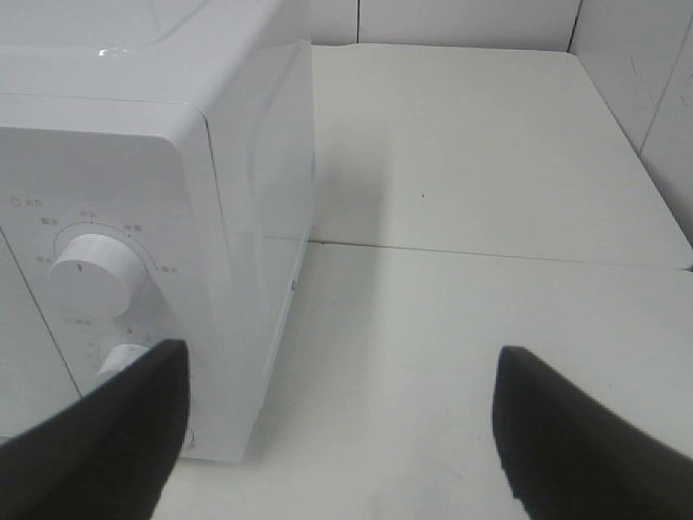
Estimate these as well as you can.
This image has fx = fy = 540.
- Point (403, 434) vs point (166, 265): how much deeper into the scene is the first?
Options: 0.194 m | 0.098 m | 0.138 m
- 0.138 m
- How far back from the lens is point (16, 249)?
Options: 0.255 m | 0.154 m | 0.422 m
- 0.255 m
- Next, the distance between point (16, 249) and point (627, 347).
Options: 0.445 m | 0.224 m | 0.885 m
- 0.445 m
- Seen from the camera, which is farther off, point (179, 234) or point (339, 287)?
Options: point (179, 234) | point (339, 287)
- point (339, 287)
- What's the depth of point (376, 212) in this frame?
Options: 1.028 m | 0.598 m
- 0.598 m
- I'm wondering how far point (166, 265) is from point (403, 434).
Options: 0.411 m | 0.225 m | 0.067 m | 0.123 m
- 0.225 m
- Tell me the distance between the camera and point (627, 347).
Options: 0.187 m | 0.292 m | 0.456 m
- 0.456 m
